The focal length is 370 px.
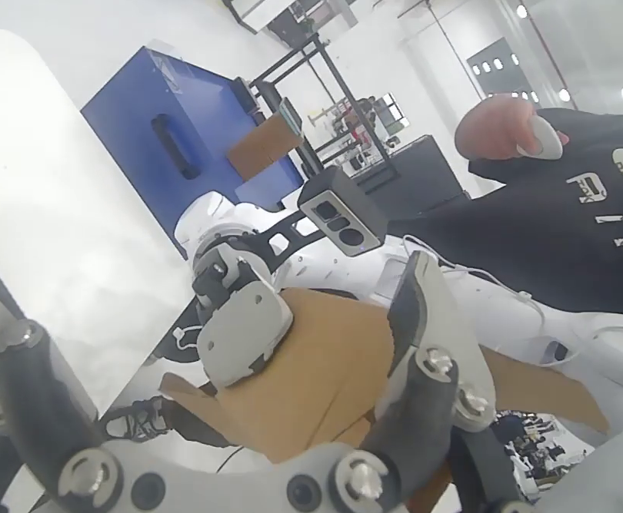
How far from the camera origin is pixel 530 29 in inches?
271.68

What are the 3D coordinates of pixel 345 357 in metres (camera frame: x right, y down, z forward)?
(0.014, 0.043, 0.166)

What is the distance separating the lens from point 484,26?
6.989 metres

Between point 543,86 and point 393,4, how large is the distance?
3.039m

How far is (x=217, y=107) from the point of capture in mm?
888

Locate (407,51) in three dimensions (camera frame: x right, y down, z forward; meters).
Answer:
(1.825, -3.897, 7.247)

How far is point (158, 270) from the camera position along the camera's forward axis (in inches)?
24.63

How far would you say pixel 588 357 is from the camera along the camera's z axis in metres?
0.436

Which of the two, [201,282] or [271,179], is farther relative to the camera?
[271,179]

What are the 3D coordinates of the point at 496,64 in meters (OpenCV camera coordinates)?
(3.310, -3.447, 7.094)

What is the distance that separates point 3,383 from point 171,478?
3.9 cm

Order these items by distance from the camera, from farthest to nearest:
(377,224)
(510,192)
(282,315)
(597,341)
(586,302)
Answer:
(510,192) → (586,302) → (597,341) → (377,224) → (282,315)

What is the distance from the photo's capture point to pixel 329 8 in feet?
22.172

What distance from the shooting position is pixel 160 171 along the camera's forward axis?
67.6 cm

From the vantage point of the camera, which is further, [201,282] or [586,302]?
[586,302]

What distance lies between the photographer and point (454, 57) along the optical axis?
7.078m

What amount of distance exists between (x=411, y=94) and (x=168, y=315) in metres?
7.761

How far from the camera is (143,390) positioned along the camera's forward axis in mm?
1211

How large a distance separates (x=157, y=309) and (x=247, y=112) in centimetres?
77.0

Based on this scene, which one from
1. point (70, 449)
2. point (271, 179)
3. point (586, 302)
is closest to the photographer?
point (70, 449)

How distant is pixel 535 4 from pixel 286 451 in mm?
8744

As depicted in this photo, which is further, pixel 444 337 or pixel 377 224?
pixel 377 224

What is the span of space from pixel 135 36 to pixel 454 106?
20.271ft
